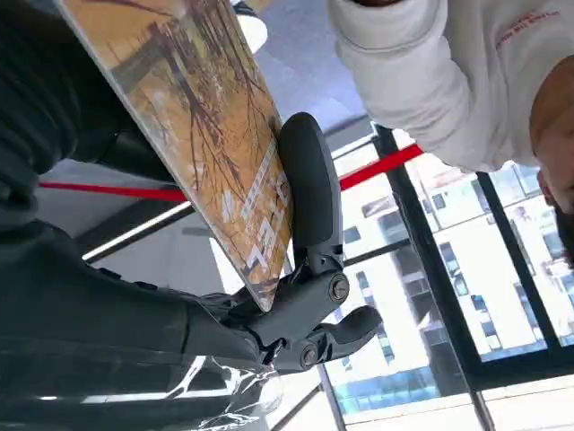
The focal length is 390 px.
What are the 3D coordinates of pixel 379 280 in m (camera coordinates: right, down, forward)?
(0.859, 0.600, 3.529)

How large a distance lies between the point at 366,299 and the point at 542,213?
5.367 feet

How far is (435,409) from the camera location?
10.552ft

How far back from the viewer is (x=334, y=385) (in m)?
3.655

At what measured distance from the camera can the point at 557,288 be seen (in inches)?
101.93

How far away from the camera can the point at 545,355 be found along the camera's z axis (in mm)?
2624

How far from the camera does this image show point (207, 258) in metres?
3.126

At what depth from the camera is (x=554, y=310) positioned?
2.587 meters

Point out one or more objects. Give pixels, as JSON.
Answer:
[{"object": "card", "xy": [197, 117]}]

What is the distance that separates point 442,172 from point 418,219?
425 mm

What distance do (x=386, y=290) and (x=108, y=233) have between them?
2.521m

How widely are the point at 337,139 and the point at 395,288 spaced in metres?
1.449

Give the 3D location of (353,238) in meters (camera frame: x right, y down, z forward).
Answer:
(0.646, 0.220, 3.698)

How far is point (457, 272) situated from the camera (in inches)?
116.76

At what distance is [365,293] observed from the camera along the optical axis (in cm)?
359.3
